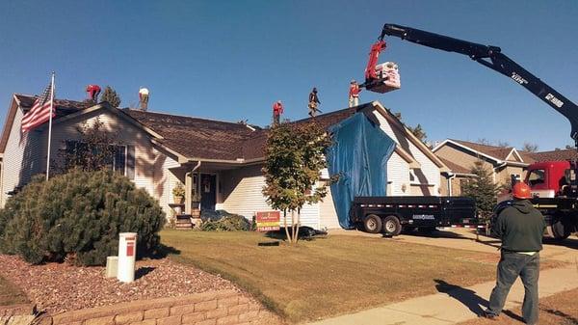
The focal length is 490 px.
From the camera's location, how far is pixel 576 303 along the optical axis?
8.23m

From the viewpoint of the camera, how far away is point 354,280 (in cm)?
957

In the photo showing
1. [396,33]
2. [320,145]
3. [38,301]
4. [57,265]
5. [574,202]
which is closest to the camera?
[38,301]

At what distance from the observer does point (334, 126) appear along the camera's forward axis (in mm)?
21688

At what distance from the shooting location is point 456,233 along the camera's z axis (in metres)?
21.0

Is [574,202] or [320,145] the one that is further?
[574,202]

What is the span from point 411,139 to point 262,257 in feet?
57.4

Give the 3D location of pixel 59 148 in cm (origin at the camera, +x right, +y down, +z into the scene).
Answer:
(-865, -51, 1862)

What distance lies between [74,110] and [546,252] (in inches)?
713

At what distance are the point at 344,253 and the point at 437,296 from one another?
446cm

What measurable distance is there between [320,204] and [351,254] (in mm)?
7596

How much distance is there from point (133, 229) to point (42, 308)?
120 inches

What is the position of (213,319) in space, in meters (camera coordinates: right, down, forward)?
(-1.07, 2.22, 6.98)

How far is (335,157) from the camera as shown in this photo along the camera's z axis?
71.5 feet

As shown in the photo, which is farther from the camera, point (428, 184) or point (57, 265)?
point (428, 184)

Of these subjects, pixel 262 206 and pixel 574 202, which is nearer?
pixel 574 202

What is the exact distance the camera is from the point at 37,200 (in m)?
8.66

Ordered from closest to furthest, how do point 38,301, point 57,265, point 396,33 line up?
1. point 38,301
2. point 57,265
3. point 396,33

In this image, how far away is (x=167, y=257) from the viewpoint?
32.4 ft

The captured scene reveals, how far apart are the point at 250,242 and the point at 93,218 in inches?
252

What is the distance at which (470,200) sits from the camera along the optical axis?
60.4 ft

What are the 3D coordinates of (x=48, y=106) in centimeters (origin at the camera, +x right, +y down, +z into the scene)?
(-706, -164, 1454)

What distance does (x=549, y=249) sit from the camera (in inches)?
642
